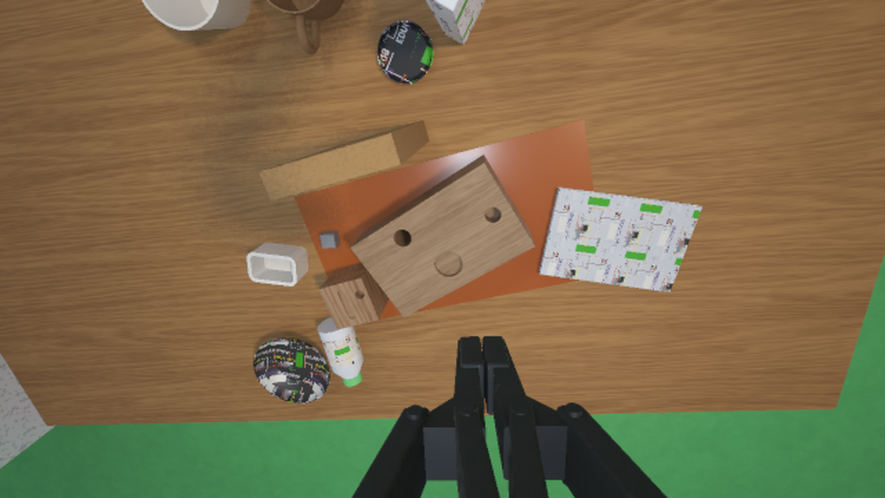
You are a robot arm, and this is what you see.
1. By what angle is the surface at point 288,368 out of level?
Approx. 1°
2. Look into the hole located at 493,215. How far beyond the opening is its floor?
Approx. 1.9 centimeters
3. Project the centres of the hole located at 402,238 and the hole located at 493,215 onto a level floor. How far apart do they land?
Approx. 11.4 centimeters
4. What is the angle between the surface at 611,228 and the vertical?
Approx. 90°
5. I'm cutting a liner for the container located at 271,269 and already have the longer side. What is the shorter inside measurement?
Approx. 3.6 centimeters
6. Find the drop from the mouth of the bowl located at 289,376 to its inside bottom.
Approx. 2.5 centimeters
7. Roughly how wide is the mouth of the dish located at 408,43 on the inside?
Approx. 6.4 centimeters
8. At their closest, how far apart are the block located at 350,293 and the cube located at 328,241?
Approx. 3.6 centimeters
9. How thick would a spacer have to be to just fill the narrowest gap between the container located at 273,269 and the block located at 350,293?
Approx. 4.2 centimeters
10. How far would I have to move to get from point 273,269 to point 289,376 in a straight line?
Approx. 20.0 centimeters
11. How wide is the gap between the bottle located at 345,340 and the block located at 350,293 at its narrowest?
Approx. 1.1 centimeters
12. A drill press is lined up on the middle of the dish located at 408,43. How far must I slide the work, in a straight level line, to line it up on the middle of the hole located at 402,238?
Approx. 20.9 centimeters
